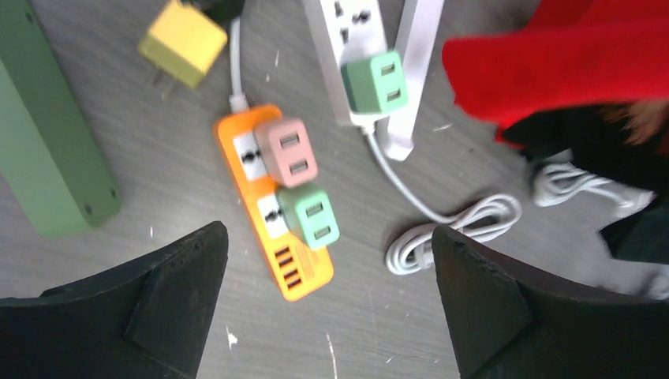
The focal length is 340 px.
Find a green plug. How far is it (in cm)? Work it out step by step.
Position in the image: (375, 82)
Endpoints: (369, 58), (383, 113)
Size in the image = √((383 − 369)² + (113 − 58)²) = 57 px
Actual size ≈ 3.8 cm
Depth = focal length × actual size / size in the image = 340 × 3.8 / 57 = 22.7 cm
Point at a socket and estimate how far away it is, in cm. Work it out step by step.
Position in the image: (345, 20)
Endpoints: (321, 66), (387, 49)
Size in the image = √((387 − 321)² + (66 − 49)²) = 68 px
Actual size ≈ 5.6 cm
Depth = focal length × actual size / size in the image = 340 × 5.6 / 68 = 28.0 cm
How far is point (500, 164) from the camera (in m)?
0.404
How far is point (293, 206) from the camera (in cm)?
22.5
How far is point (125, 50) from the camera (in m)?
0.230
